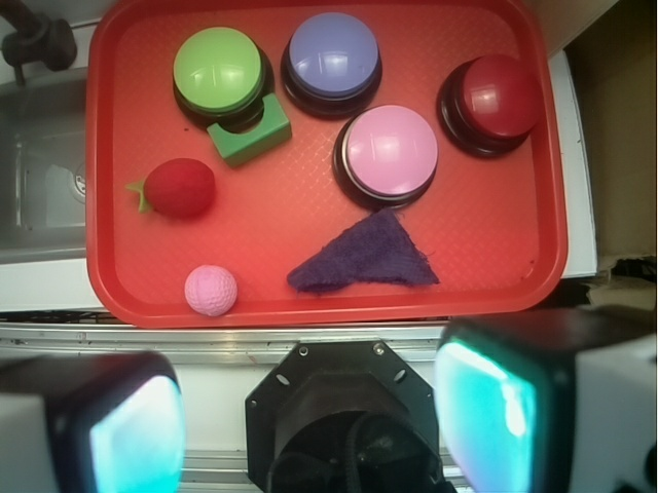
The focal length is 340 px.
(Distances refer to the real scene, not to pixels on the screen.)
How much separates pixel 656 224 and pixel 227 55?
14.70 inches

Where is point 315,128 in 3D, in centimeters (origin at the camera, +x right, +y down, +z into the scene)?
(0.2, -10.7, 29.5)

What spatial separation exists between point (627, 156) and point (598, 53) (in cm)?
10.1

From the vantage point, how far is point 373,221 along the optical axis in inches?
10.93

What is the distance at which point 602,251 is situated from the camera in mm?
297

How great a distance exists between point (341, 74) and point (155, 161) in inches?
6.89

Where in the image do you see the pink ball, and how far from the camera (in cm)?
(211, 289), 25.8 cm

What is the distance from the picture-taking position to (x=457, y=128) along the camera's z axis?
0.930 feet

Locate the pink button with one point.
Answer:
[390,153]

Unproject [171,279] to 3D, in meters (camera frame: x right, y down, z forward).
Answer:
(-0.121, 0.024, 0.288)

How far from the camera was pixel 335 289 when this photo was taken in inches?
11.00

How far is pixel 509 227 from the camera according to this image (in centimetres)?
29.4

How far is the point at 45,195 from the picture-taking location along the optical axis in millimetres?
299

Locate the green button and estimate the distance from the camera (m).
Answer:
[218, 67], 0.260 m

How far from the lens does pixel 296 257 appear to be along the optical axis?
289 mm

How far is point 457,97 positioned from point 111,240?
0.318 meters

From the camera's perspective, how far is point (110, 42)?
0.290 meters
